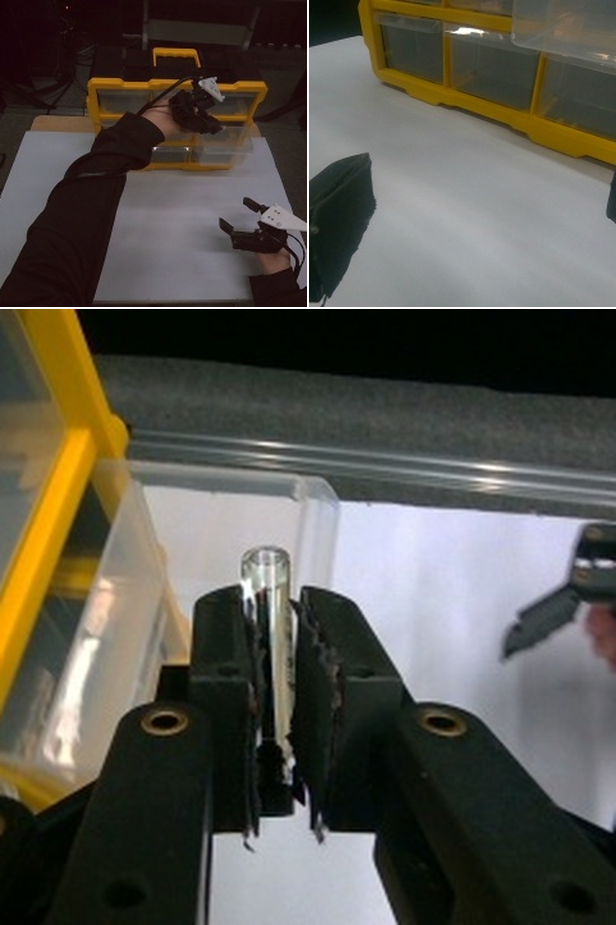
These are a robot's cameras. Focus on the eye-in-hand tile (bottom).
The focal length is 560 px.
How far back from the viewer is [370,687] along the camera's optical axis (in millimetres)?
75

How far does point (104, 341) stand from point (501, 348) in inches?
35.50

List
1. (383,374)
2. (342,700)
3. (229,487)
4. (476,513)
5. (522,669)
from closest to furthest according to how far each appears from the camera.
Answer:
(342,700) < (229,487) < (522,669) < (476,513) < (383,374)

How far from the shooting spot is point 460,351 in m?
1.222

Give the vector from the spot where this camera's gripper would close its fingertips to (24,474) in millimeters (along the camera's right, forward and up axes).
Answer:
(-83, 55, 54)

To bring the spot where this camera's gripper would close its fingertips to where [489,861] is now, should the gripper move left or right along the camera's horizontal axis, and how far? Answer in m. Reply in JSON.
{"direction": "right", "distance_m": 0.025}

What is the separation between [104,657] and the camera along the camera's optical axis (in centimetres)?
20.5

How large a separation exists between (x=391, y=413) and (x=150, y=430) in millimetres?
577

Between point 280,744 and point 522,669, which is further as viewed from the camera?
point 522,669

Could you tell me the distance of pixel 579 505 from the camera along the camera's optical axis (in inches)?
51.14

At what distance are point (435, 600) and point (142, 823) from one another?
37.6 cm

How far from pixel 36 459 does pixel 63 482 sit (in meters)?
0.013

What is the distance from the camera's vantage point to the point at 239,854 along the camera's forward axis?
0.325 meters

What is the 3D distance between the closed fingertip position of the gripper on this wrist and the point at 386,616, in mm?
299

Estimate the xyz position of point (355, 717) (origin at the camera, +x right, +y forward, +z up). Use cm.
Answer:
(0.6, 7.6, -1.3)

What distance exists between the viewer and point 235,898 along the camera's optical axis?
31.3 centimetres

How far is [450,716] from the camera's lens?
7.6 centimetres

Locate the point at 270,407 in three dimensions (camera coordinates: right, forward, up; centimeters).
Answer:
(-9.0, 131.8, 49.4)

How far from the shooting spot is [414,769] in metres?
0.067

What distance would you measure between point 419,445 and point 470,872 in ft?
4.441

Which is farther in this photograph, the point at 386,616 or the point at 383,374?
the point at 383,374

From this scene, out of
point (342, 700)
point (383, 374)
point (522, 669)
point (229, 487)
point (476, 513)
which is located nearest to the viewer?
point (342, 700)

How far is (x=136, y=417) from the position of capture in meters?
1.344

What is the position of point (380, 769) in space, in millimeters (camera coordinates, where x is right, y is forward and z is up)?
(10, 78, -21)

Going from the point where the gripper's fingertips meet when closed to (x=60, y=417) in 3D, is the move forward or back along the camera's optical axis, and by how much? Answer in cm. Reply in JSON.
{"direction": "forward", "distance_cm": 7.4}

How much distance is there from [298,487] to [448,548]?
0.822 ft

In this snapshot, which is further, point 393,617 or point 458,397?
point 458,397
